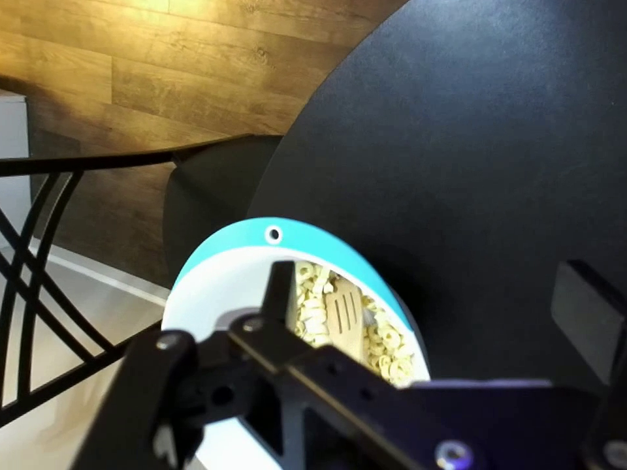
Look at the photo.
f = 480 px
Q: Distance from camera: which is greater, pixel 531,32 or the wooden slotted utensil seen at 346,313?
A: Looks like the wooden slotted utensil seen at 346,313.
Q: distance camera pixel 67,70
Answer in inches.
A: Looks like 69.9 inches.
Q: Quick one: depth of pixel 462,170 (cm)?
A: 48.4 centimetres, roughly.
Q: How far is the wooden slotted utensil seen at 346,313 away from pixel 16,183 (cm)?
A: ~164.7 centimetres
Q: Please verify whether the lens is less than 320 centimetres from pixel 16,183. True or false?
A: true
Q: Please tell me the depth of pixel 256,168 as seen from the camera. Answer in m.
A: It's roughly 0.948 metres from the lens.
